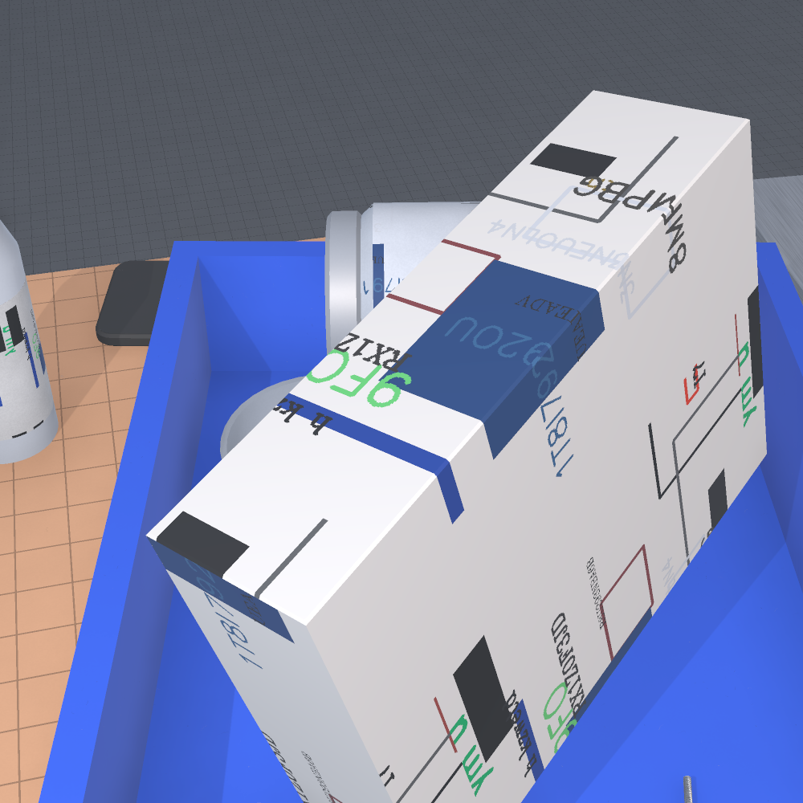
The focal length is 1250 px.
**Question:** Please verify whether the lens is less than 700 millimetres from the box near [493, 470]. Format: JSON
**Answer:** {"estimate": true}

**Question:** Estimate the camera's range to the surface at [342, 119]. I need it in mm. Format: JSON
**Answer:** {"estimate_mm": 2582}

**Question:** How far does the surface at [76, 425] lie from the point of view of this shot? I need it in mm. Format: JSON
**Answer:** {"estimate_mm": 626}

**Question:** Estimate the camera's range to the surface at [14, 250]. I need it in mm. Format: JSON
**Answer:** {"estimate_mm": 554}

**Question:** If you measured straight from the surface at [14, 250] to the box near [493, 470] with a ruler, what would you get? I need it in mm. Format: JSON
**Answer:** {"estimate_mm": 304}

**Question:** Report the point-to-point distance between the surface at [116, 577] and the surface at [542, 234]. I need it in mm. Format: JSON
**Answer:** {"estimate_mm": 198}

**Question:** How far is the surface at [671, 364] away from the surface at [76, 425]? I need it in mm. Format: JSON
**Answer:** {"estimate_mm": 334}

